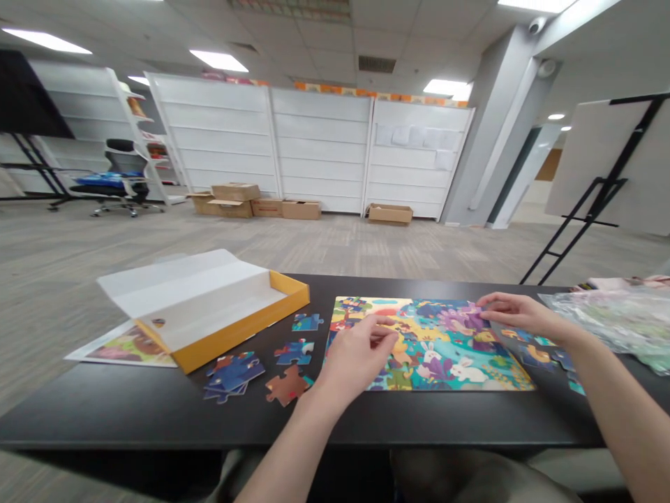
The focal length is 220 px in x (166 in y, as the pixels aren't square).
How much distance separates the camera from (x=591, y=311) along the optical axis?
0.381 metres

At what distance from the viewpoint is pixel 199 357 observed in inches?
12.95

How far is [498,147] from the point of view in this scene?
7.197 ft

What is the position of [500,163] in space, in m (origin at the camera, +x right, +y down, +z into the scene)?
(2.013, -1.412, 2.356)

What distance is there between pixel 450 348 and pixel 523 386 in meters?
0.110

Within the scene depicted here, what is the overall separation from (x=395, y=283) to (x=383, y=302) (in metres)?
1.232

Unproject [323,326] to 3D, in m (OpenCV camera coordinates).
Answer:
(-0.019, 0.180, 0.400)

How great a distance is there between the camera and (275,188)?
3.034m

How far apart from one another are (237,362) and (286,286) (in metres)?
0.186

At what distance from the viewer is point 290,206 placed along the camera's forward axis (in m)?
2.870

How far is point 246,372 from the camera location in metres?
0.314

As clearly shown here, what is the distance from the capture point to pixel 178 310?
1.345 feet

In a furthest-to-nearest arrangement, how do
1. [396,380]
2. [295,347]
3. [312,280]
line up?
[312,280] → [295,347] → [396,380]

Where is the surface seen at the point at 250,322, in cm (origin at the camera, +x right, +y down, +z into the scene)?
(-13.3, 15.3, 37.5)

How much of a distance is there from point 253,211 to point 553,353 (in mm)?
3117

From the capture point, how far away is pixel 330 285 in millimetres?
1562

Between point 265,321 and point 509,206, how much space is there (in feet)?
11.868

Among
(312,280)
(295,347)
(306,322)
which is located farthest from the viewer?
(312,280)

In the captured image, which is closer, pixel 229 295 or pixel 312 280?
pixel 229 295

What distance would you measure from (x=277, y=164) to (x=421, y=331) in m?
3.038

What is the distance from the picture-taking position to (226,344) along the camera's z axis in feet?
1.150

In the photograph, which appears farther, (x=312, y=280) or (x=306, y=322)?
(x=312, y=280)
